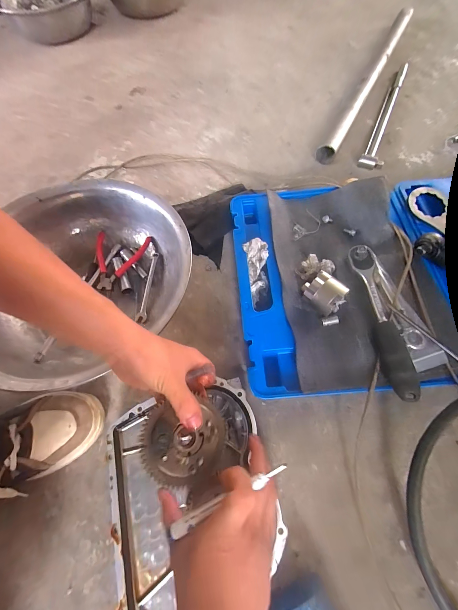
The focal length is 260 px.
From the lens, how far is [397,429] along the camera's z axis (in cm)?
37.9

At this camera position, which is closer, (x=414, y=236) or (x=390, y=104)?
(x=414, y=236)

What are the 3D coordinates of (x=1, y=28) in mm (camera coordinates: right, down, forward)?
(-882, -1075, 992)

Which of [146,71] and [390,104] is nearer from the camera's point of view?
[390,104]

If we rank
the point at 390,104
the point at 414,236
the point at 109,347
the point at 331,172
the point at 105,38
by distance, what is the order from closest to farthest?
the point at 109,347 < the point at 414,236 < the point at 331,172 < the point at 390,104 < the point at 105,38

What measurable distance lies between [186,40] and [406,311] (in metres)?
1.246

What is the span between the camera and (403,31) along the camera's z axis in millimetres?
884

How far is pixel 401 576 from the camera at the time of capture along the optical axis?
1.028ft

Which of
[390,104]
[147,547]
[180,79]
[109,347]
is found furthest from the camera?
[180,79]

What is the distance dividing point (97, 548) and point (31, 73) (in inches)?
52.43

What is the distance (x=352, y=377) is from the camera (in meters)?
0.365

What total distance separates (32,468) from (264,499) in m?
0.310

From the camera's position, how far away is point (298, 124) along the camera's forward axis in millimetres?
672

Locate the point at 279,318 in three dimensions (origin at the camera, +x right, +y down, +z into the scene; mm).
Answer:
(81, 22, 411)

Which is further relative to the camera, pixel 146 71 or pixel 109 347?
pixel 146 71

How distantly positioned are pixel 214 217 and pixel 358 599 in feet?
2.004

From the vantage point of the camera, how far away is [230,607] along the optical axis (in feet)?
0.620

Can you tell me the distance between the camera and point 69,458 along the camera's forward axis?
1.184 ft

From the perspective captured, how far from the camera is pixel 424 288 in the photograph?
0.417 meters

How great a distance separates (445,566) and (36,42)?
1.781 m

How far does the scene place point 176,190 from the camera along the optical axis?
60.8 centimetres

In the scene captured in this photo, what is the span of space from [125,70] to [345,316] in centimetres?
107.2

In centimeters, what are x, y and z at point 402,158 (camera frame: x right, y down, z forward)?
(42.7, -36.2, 63.1)
